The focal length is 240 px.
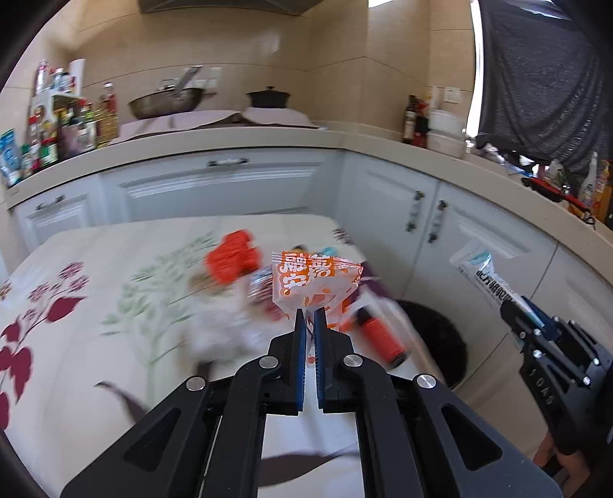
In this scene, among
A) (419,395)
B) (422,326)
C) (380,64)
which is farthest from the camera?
(380,64)

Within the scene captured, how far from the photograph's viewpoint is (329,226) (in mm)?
449

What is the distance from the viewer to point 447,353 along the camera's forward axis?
45.4cm

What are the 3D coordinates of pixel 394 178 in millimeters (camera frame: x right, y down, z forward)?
(247, -231, 633)

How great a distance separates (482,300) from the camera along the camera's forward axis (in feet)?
1.487

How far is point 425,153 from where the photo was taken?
0.493 m

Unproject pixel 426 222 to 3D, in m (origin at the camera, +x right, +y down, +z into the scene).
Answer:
(0.311, -0.092, 0.570)

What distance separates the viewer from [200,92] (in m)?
0.629

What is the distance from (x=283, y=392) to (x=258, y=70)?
1337 millimetres

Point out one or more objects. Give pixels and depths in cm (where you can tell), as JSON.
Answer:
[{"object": "red-orange packet", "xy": [232, 261], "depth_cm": 26.5}, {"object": "orange-and-white snack wrapper", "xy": [312, 282], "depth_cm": 12.7}, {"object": "floral tablecloth", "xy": [77, 307]}, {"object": "white cabinets", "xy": [387, 215], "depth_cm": 69.0}, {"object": "dark round bin", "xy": [441, 341], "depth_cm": 48.3}]

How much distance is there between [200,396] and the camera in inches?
2.17

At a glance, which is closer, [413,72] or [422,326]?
[422,326]

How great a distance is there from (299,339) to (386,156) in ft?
2.141

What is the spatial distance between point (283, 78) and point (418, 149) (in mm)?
939

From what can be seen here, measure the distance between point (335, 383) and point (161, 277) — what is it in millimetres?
289

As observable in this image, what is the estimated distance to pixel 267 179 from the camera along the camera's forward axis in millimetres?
706

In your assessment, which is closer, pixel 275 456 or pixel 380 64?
pixel 275 456

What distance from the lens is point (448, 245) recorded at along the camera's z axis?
52.5cm
